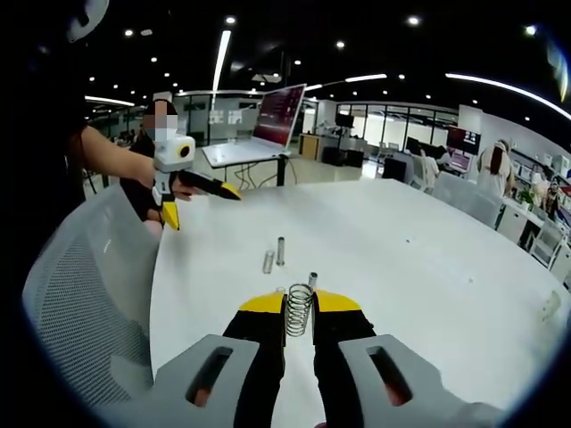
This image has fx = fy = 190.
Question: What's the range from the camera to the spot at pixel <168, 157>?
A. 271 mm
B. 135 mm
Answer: A.

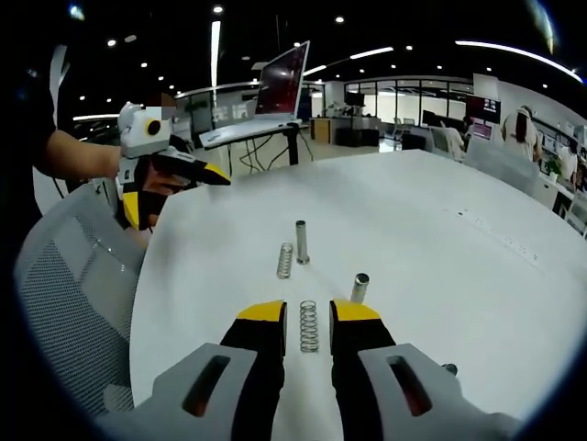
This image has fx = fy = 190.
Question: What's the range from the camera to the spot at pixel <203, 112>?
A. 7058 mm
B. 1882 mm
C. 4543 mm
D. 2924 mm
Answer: C.

